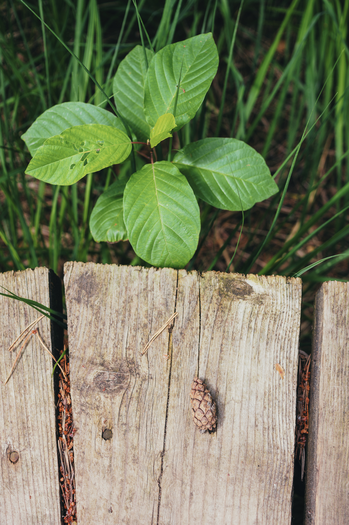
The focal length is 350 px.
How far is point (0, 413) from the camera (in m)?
0.25
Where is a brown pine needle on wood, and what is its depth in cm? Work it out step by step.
Position in the image: (19, 354)
Opposite edges: (3, 385), (33, 329)
Size in the image = √((33 - 3)² + (385 - 329)²) = 64 px
True size ≈ 4.5 cm
Depth = focal length · true size / size in the image = 350 · 4.5 / 64 = 24.6 cm
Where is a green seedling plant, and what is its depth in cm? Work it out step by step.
Position in the image: (156, 182)
Opposite edges: (57, 104), (246, 209)
Size in the image = √((246 - 57)² + (209 - 104)²) = 216 px
True size ≈ 14.6 cm
Depth = focal length · true size / size in the image = 350 · 14.6 / 216 = 23.7 cm
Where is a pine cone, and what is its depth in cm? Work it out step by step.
Position in the image: (202, 406)
Opposite edges: (196, 377), (207, 429)
Size in the image = √((207 - 196)² + (429 - 377)²) = 53 px
True size ≈ 3.4 cm
Depth = focal length · true size / size in the image = 350 · 3.4 / 53 = 22.5 cm
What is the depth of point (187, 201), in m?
0.23
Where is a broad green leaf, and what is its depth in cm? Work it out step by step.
Position in the image: (161, 215)
Opposite edges: (151, 165), (171, 266)
Size in the image = √((171 - 151)² + (266 - 165)²) = 103 px
True size ≈ 6.9 cm
Depth = focal length · true size / size in the image = 350 · 6.9 / 103 = 23.4 cm
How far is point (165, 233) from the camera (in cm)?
23.5
